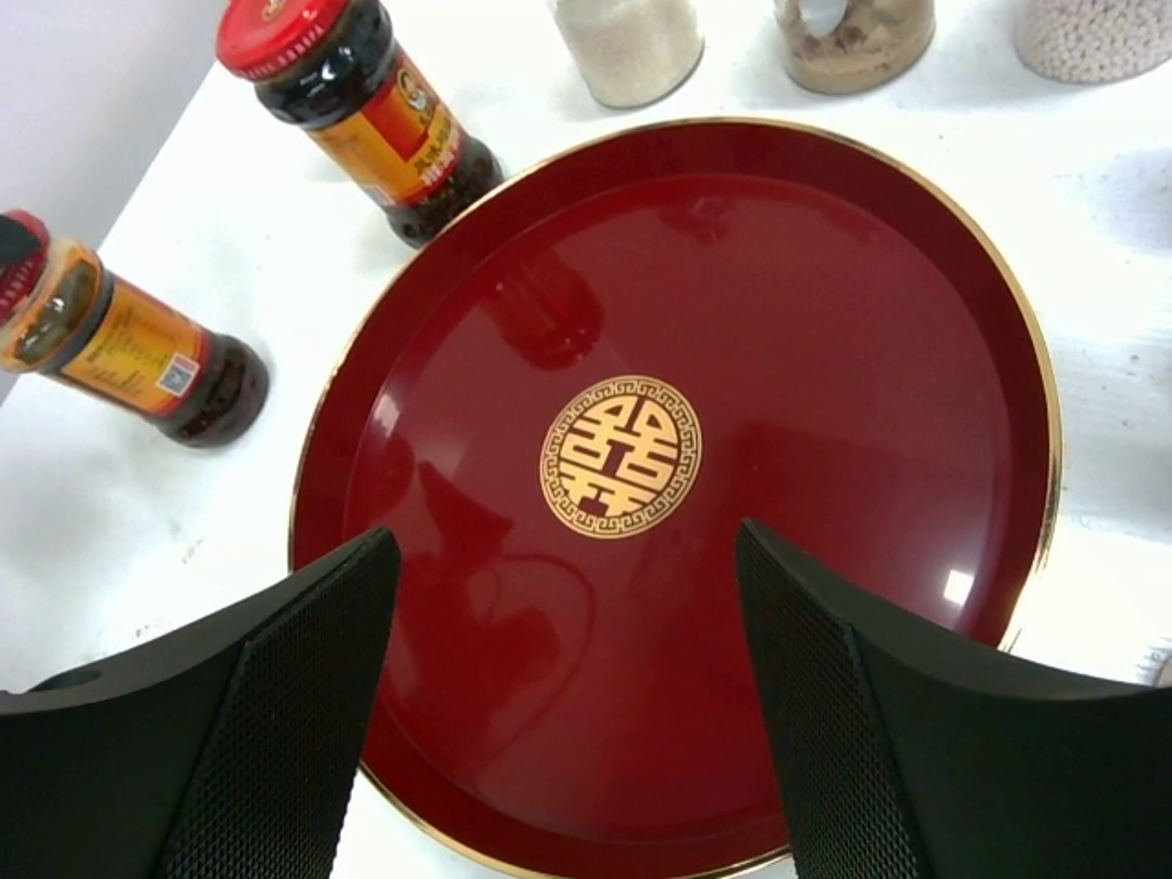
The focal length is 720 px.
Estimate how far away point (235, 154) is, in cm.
52.8
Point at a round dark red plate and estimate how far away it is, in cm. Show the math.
Location: (881, 367)
Edges: (369, 776), (958, 207)
Size in pixels = √((958 − 369)² + (776 − 207)²) = 819 px
True size ≈ 29.1 cm
Depth = focal length × true size / size in pixels = 720 × 29.1 / 819 = 25.6 cm
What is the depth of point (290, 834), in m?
0.097
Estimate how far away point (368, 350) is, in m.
0.354
